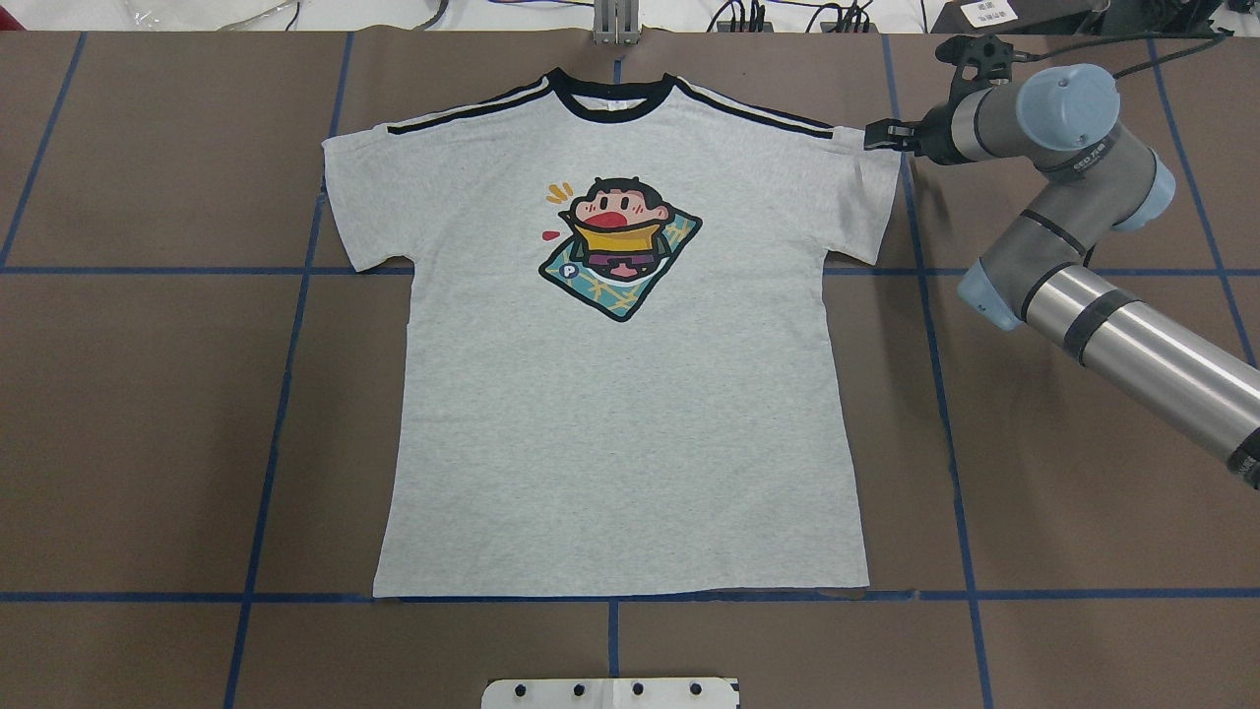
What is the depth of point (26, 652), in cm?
73.0
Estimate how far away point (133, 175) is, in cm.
93.9
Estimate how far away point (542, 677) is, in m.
0.716
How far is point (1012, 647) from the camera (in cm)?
74.1
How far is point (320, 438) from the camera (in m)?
0.818
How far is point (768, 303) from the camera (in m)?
0.882
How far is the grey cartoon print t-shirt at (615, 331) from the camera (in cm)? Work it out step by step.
Endpoints: (403, 337), (827, 325)
Physical size ≈ 53.0 cm
Size in the image = √((827 − 403)² + (337 − 325)²) = 424 px
Focal length ≈ 690 px
Distance = focal length × physical size ÷ size in the image = 690 × 53.0 ÷ 424 = 86.2 cm
